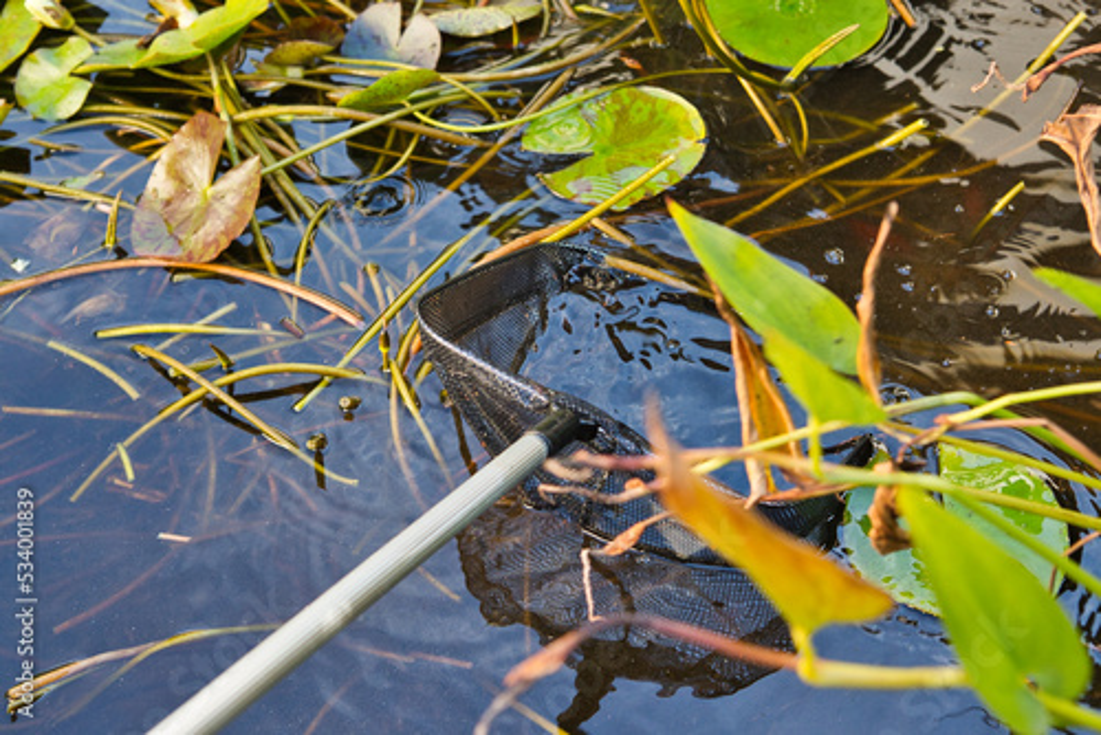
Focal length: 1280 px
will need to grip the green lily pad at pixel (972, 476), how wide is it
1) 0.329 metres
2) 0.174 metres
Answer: 2) 0.174 metres
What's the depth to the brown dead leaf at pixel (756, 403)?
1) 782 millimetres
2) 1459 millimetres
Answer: 1) 782 millimetres
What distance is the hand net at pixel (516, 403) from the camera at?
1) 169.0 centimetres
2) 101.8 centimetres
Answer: 2) 101.8 centimetres
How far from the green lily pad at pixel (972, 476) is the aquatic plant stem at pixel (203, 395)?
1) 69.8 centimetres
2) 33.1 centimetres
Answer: 1) 69.8 centimetres
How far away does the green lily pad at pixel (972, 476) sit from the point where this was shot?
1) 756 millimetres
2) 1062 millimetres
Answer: 2) 1062 millimetres
